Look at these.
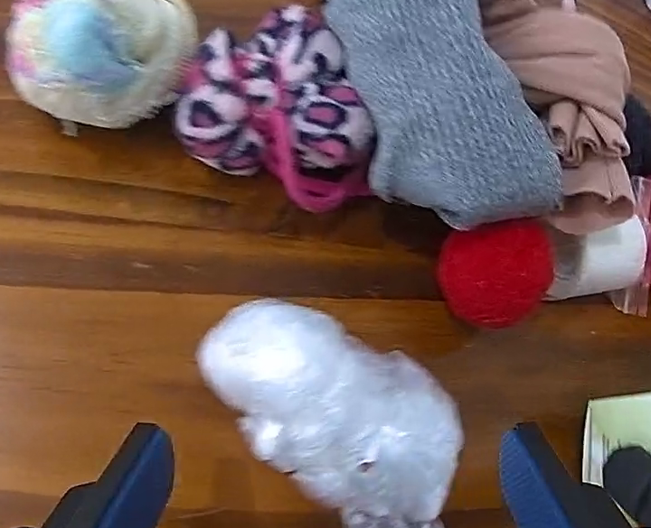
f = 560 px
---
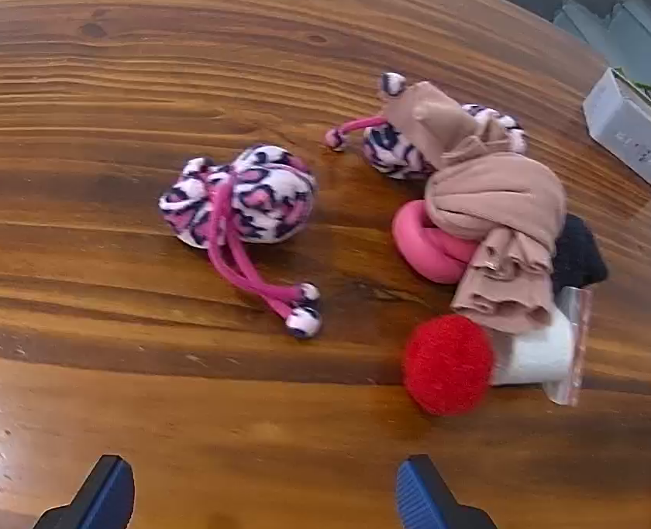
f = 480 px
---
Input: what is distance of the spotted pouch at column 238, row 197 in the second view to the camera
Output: approximately 19.4 centimeters
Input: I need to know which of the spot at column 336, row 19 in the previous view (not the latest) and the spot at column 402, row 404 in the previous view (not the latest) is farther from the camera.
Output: the spot at column 336, row 19 in the previous view (not the latest)
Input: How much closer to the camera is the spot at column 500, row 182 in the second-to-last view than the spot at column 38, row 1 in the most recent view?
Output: 16.2 centimeters
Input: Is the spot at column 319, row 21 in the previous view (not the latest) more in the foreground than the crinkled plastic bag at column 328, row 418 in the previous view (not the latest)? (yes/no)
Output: no
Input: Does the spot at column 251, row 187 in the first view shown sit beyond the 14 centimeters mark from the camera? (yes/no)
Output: yes
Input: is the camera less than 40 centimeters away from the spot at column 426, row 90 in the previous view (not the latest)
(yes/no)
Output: yes
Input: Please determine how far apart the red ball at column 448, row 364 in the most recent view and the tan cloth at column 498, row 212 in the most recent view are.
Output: approximately 6.8 centimeters
